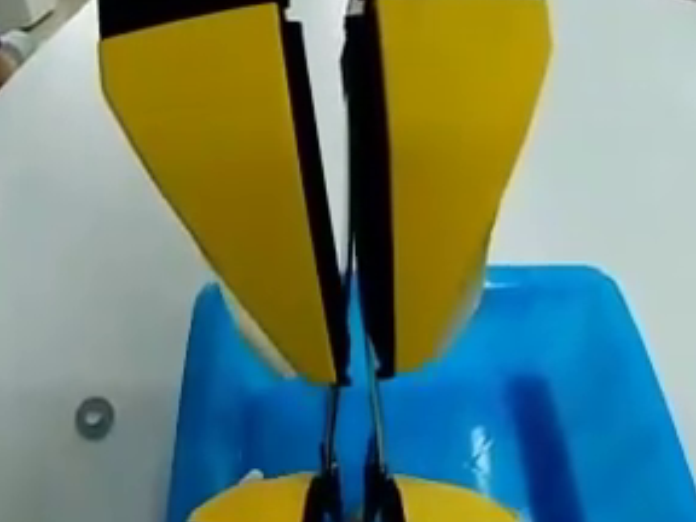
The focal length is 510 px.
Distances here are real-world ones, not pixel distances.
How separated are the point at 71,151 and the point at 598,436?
309 millimetres

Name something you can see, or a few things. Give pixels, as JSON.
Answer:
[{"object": "tweezers", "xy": [375, 428]}]

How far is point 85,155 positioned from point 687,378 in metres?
0.331

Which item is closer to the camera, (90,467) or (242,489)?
(242,489)

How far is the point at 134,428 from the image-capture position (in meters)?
0.160

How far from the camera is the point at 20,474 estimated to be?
0.142 metres

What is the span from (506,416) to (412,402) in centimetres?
3.3

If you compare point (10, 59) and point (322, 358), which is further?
point (10, 59)

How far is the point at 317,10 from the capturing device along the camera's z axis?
0.436m

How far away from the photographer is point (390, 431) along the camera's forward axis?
0.524 feet

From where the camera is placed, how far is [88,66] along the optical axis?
365 millimetres

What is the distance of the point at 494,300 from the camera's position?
0.146 metres

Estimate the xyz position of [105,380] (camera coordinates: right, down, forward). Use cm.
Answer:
(-9.1, 4.5, 17.2)

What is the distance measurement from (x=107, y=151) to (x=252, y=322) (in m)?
0.260

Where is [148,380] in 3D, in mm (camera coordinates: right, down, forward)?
(-73, 44, 174)

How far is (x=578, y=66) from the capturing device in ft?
1.213

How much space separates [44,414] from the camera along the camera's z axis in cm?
16.0
